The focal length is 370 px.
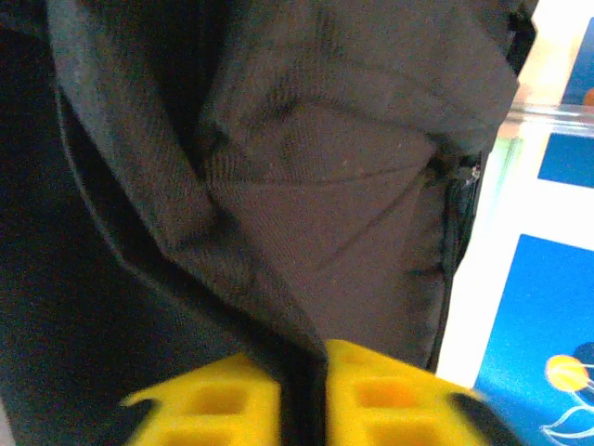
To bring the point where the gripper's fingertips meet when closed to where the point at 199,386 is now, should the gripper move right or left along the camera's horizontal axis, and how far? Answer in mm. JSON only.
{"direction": "left", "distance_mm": 21}

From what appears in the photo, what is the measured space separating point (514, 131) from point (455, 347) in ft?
1.527

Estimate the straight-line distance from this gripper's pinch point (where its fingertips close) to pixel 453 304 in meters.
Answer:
0.752

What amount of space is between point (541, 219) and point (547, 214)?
14 millimetres

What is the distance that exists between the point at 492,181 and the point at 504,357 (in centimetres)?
38.8

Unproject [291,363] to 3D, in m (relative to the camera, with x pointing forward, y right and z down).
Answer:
(0.072, -0.001, 0.028)

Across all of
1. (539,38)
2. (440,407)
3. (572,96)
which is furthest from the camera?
(572,96)

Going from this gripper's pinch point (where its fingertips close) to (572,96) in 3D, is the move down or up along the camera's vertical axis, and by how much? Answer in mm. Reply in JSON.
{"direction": "up", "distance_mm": 263}

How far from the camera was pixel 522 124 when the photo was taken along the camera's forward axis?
74.7 centimetres

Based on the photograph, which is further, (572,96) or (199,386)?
(572,96)

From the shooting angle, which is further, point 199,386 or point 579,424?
point 579,424

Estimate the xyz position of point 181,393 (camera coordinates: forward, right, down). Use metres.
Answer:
(0.066, -0.021, 0.031)

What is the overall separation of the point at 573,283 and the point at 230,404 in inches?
31.66

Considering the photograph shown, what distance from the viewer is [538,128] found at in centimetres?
73.5

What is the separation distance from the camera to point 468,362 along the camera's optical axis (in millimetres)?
731

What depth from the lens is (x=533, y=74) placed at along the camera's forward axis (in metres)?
0.625

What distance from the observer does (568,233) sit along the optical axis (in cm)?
68.8

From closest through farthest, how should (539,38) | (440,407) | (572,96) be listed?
1. (440,407)
2. (539,38)
3. (572,96)

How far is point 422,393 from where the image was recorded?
6.7cm

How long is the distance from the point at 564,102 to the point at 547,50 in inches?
6.75

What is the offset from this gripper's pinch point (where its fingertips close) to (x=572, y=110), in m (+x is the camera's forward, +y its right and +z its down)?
(0.592, 0.520, -0.248)

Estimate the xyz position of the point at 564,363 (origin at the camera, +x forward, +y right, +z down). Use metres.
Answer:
(0.661, 0.489, 0.259)

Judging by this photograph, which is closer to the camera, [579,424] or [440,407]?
[440,407]

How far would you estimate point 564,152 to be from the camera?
0.710 metres

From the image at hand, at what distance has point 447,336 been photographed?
755 mm

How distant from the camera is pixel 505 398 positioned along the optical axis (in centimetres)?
69.4

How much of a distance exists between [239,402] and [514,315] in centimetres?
78.7
